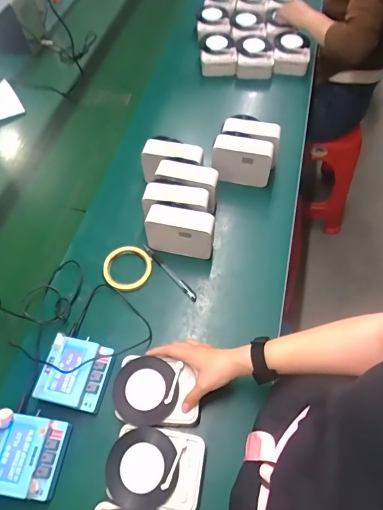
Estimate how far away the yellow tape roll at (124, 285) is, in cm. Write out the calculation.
Edges: (102, 268), (152, 268)
Actual size across the view: about 9.8 cm
Apparent size = 152 - 102 = 50 px
Focal length: about 360 px
Depth = focal length * actual size / apparent size = 360 * 9.8 / 50 = 70.6 cm
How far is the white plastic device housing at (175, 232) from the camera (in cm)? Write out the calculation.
Edges: (144, 224), (213, 237)
Actual size across the view: about 13.7 cm
Apparent size = sqrt((213 - 144)^2 + (237 - 224)^2) = 70 px
Depth = focal length * actual size / apparent size = 360 * 13.7 / 70 = 70.5 cm
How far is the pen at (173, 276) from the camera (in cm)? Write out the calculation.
Edges: (143, 247), (196, 299)
Actual size across the view: about 14.7 cm
Apparent size = sqrt((196 - 143)^2 + (299 - 247)^2) = 74 px
Depth = focal length * actual size / apparent size = 360 * 14.7 / 74 = 71.5 cm
